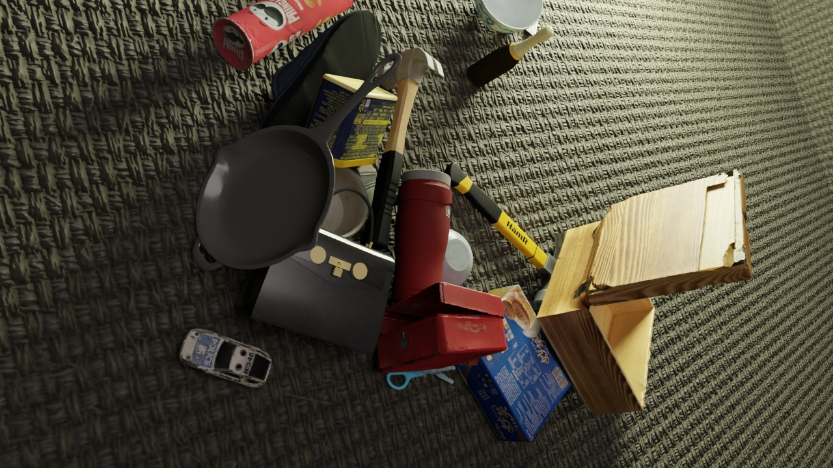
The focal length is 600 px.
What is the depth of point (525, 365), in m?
0.950
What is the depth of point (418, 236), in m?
0.865
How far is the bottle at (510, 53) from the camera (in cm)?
107.4
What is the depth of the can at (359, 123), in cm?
83.3
